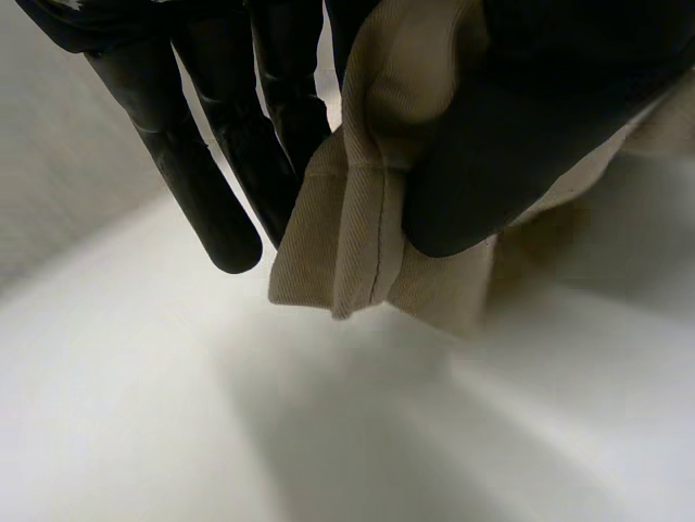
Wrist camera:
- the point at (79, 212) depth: 22.2 inches
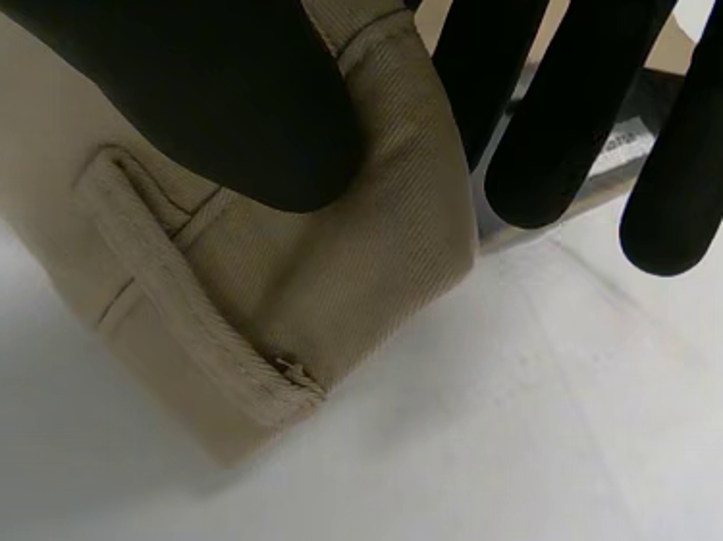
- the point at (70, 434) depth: 6.6 inches
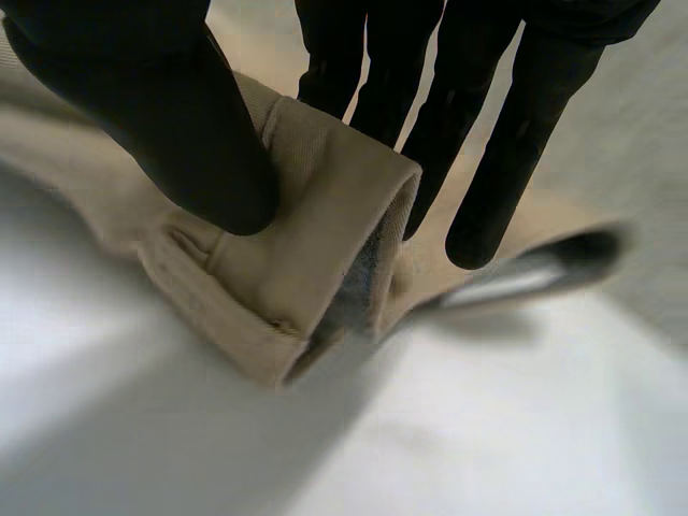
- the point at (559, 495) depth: 8.4 inches
